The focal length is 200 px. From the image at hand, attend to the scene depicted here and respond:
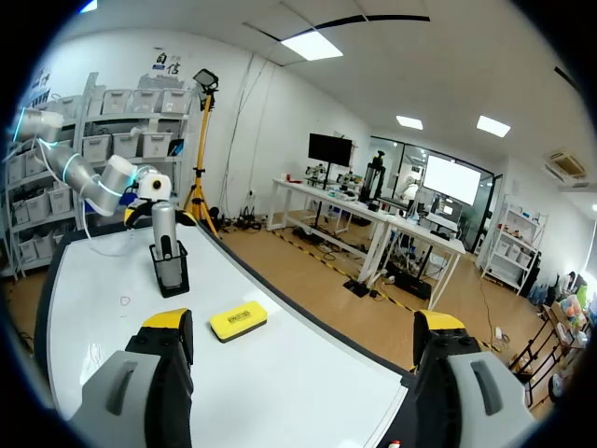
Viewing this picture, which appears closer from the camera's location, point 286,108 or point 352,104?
point 286,108

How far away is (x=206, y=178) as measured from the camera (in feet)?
7.709

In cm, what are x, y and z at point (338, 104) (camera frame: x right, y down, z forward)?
(79.0, -282.0, 378.0)

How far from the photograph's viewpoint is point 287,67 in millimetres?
2446

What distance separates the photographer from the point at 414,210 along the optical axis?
2027 millimetres

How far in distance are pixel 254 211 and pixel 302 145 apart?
5.087 feet

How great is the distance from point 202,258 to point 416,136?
6039 mm

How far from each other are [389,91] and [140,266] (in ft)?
12.546

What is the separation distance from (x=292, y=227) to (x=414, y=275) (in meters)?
1.999

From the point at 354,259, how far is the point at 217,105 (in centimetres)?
272.8

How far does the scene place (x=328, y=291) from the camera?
5.798ft

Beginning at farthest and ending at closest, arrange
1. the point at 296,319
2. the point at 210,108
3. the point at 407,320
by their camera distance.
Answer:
the point at 210,108, the point at 407,320, the point at 296,319

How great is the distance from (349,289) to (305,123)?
2.985 meters

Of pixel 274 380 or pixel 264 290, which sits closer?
pixel 274 380

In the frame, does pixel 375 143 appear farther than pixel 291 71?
Yes

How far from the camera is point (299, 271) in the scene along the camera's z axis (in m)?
2.021

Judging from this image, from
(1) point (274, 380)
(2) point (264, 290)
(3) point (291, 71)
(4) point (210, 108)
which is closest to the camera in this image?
(1) point (274, 380)

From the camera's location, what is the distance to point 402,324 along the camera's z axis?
1.415 m

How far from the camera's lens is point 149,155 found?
48.56 inches

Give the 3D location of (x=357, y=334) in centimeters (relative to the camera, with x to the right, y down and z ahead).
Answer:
(41.0, 80.0, 129.1)

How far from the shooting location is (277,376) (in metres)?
0.248

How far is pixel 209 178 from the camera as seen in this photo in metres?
2.389

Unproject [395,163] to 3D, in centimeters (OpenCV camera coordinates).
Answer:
(273.6, -190.7, 513.7)
